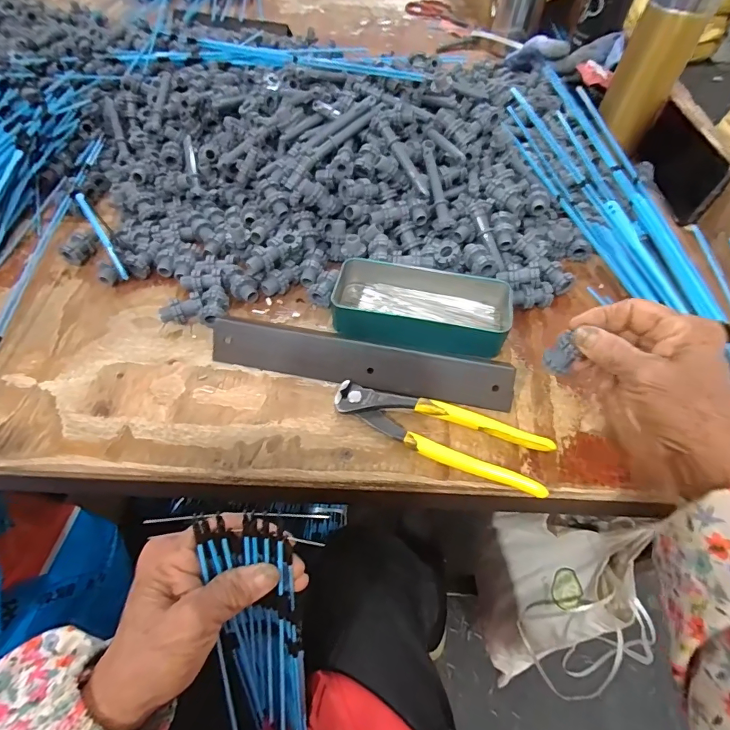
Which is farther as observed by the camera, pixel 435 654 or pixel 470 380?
pixel 435 654

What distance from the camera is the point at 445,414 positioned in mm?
325

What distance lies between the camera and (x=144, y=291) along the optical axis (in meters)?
0.408

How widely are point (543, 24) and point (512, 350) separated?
89.7 centimetres

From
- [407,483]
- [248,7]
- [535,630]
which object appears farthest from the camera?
[248,7]

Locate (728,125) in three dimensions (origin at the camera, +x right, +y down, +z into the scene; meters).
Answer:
(1.776, -1.172, 2.057)

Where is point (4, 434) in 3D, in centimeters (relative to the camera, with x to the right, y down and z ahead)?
(-26.9, 5.2, 31.4)

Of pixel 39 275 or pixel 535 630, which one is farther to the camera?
pixel 535 630

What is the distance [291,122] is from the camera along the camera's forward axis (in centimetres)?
45.6

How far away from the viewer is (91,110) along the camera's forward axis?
0.549 meters

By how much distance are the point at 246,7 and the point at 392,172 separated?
2.599 feet

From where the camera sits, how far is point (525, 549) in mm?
615

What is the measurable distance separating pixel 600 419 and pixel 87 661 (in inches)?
14.82

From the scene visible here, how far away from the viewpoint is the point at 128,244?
1.371ft

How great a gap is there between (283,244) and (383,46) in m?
0.657

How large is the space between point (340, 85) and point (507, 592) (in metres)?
0.736

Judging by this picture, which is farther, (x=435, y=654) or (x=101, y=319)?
(x=435, y=654)

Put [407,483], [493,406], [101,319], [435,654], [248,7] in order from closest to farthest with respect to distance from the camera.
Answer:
[407,483]
[493,406]
[101,319]
[435,654]
[248,7]

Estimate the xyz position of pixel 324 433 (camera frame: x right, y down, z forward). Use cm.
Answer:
(-3.2, 5.3, 32.6)

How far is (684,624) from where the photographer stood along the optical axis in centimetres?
23.3

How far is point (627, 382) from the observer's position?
262mm

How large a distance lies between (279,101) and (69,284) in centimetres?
30.8

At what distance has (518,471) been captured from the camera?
0.309 m
